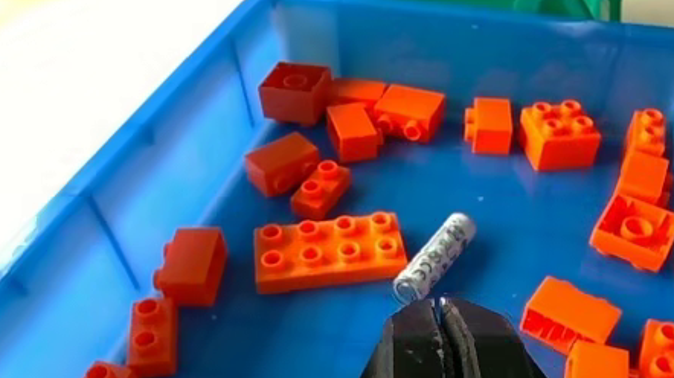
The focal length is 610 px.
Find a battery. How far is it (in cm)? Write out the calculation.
Location: (435, 256)
Opposite edges: (398, 301), (470, 218)
Span in the image = sqrt((470 - 398)**2 + (301 - 218)**2) = 110 px
Actual span ~ 4.5 cm
Depth = focal length * actual span / span in the image = 610 * 4.5 / 110 = 25.0 cm
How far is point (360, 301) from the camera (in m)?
0.23
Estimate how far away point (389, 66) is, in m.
0.31
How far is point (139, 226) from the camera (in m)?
0.23
